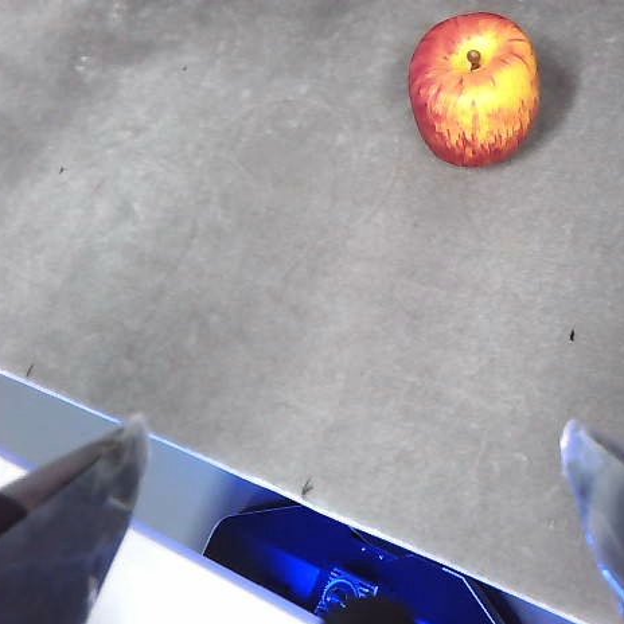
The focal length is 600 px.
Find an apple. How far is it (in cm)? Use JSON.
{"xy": [474, 86], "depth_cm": 30.4}
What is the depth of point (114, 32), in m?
0.502
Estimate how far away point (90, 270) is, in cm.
42.7
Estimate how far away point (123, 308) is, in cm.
40.8
